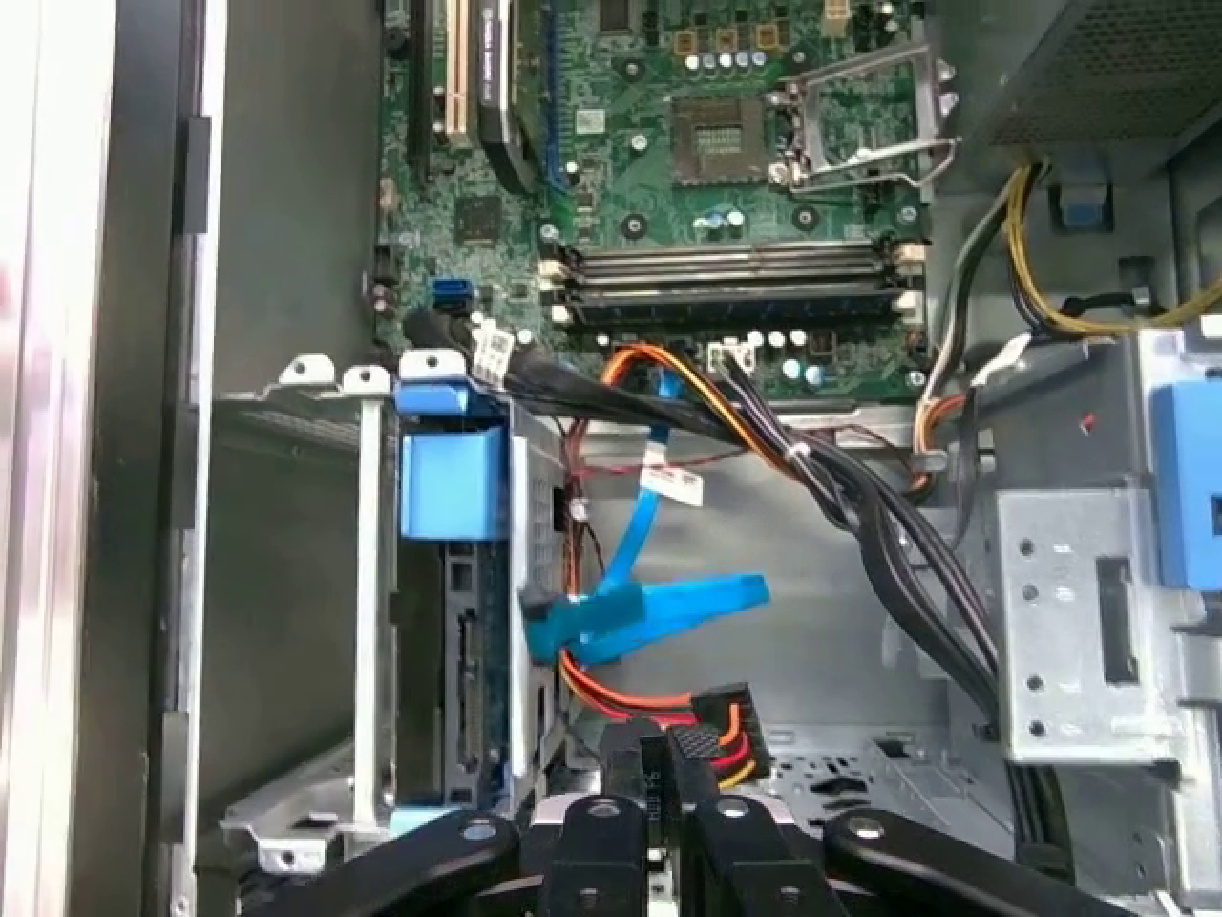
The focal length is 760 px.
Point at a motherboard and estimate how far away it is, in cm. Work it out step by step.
Position in the image: (592, 195)
Edges: (379, 201), (921, 201)
Size in pixels = 921 - 379 = 542 px
Real size ≈ 24.1 cm
Distance = focal length · real size / size in pixels = 760 · 24.1 / 542 = 33.8 cm
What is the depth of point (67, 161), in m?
0.396
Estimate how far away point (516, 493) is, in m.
0.201
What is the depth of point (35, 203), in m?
0.396
